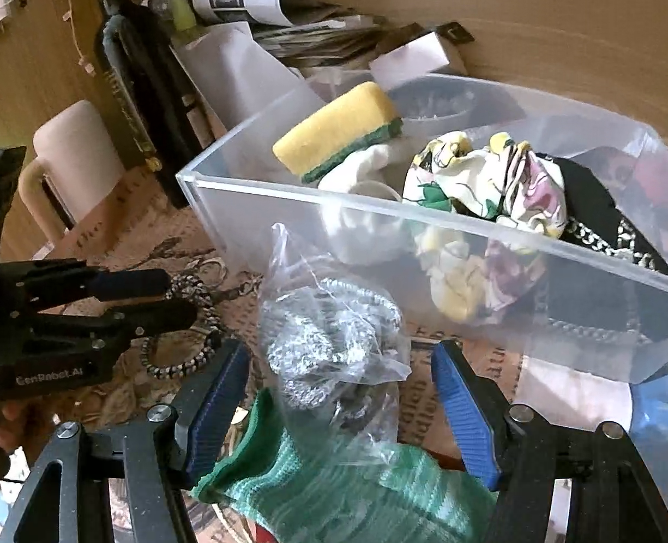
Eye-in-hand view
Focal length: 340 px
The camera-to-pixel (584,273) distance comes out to 8.6 centimeters.
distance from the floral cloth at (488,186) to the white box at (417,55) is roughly 18.4 centimeters
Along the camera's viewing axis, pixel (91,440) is 6.3 centimeters out.
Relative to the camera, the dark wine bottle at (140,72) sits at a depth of 22.3 centimeters.
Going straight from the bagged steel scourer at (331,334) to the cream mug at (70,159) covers 32.3 centimeters.
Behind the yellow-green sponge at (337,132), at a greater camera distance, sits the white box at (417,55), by 7.3 centimeters.
